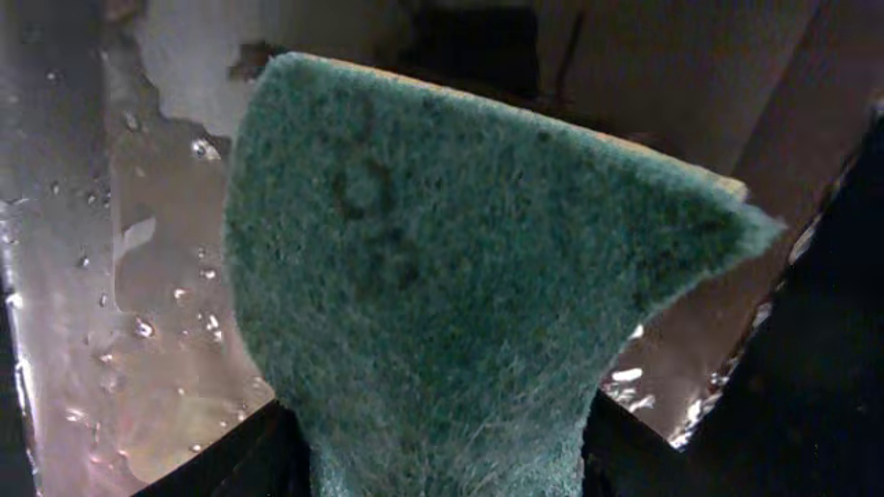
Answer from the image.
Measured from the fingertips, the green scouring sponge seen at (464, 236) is 5.0cm away.
